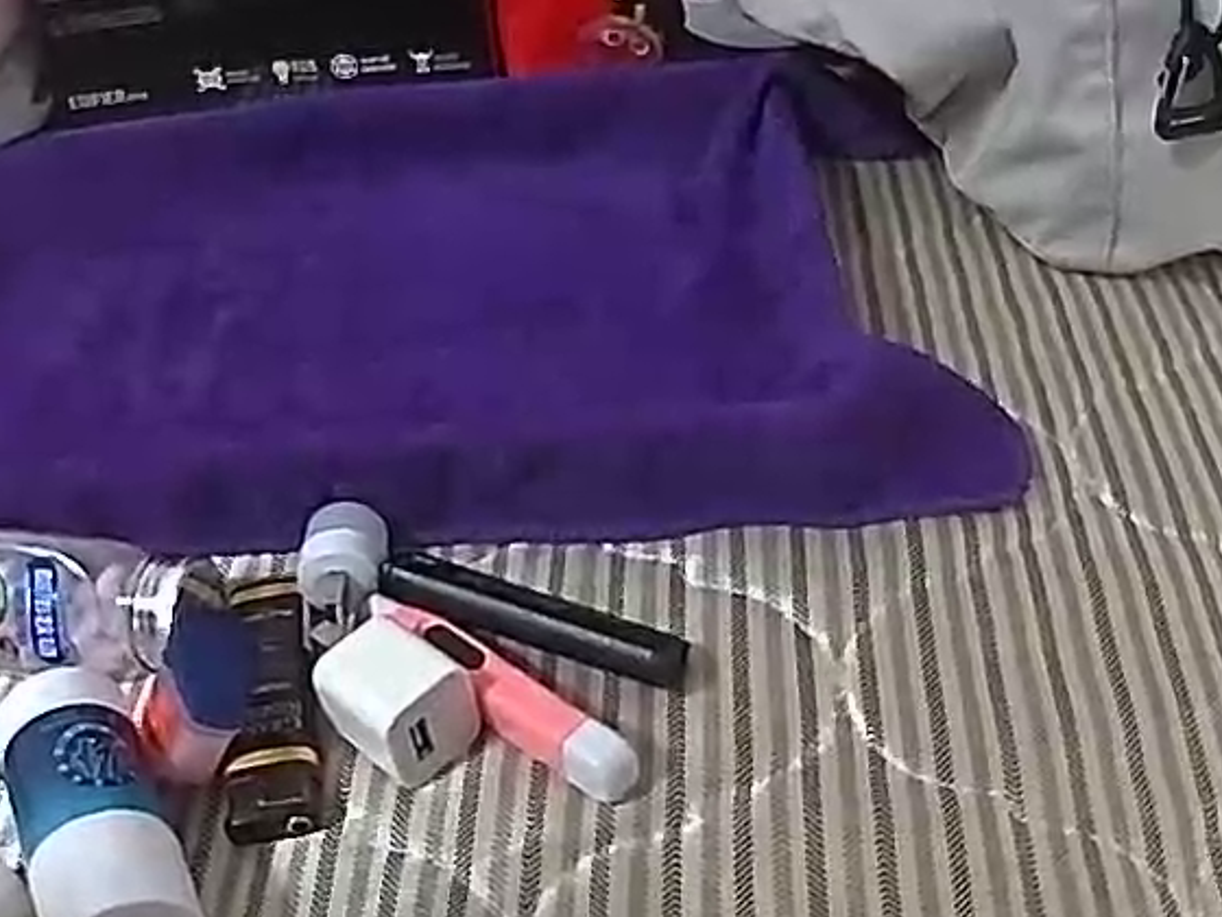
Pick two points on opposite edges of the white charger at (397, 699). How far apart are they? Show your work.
True span ≈ 3.9 cm
Endpoints: (334, 646), (463, 754)
Span in pixels = √((463 - 334)² + (754 - 646)²) = 168 px
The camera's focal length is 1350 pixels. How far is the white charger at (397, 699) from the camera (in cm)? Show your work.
Depth = focal length × true span / span in pixels = 1350 × 3.9 / 168 = 31.3 cm
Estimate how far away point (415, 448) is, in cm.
34.6
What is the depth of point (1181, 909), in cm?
27.5
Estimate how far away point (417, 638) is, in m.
0.315
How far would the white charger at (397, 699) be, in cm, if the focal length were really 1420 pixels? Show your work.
Depth = focal length × true span / span in pixels = 1420 × 3.9 / 168 = 33.0 cm
